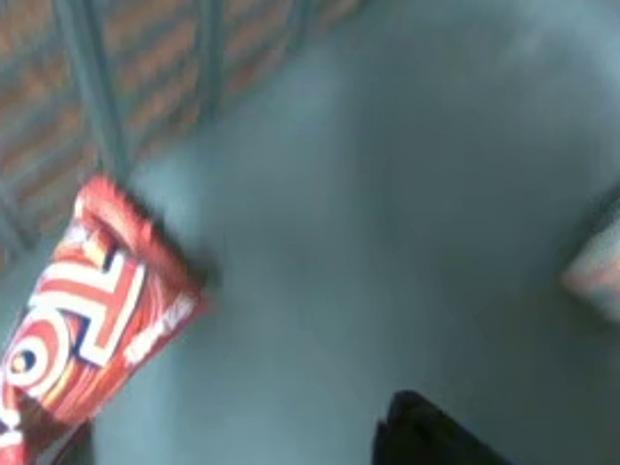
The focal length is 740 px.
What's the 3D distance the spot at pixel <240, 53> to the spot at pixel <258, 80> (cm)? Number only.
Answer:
3.1
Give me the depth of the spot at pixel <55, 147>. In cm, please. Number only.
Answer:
18.0
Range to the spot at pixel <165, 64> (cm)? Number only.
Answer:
18.9
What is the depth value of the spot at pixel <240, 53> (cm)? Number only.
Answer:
22.0
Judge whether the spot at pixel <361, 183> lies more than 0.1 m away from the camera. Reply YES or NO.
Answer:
YES
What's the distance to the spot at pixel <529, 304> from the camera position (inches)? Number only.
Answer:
10.4
